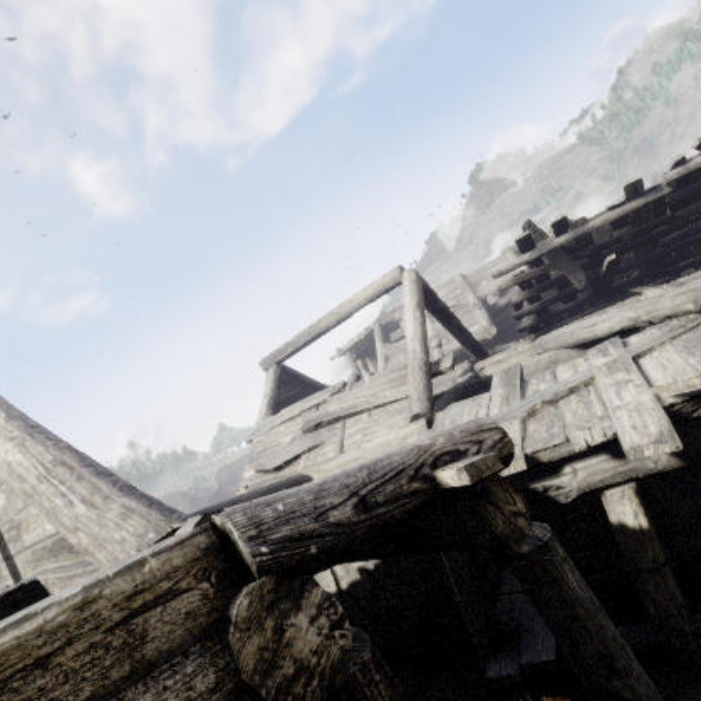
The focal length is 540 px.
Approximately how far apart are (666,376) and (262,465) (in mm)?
7678

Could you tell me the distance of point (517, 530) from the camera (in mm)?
3924

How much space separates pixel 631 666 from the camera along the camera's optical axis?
3.76 metres

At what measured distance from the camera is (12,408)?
4.33 metres

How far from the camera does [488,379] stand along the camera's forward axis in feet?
38.0

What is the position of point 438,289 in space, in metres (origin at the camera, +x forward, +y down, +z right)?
(27.38, -2.81, 4.25)

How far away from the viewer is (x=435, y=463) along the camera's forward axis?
3.31 metres

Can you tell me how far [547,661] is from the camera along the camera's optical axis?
6566 millimetres

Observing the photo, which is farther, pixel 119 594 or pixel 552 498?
pixel 552 498

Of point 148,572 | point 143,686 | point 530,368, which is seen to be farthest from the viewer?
point 530,368

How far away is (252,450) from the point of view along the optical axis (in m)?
12.6

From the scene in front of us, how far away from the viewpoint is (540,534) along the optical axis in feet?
12.8

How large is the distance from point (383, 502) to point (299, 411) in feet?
31.9

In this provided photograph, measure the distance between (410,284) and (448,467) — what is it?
33.4ft

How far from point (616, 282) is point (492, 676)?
11.9 meters

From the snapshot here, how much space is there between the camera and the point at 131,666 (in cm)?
183

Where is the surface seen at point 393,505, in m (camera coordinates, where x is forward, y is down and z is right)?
(2.89, 0.87, 0.23)

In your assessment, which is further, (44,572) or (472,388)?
(472,388)

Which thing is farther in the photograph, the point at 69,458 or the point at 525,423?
the point at 525,423

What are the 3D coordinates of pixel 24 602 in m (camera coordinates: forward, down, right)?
(3.45, 1.78, -2.30)

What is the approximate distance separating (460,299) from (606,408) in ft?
63.3

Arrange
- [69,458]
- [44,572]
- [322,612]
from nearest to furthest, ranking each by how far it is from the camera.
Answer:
[322,612], [69,458], [44,572]

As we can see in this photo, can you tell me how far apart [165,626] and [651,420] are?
550cm
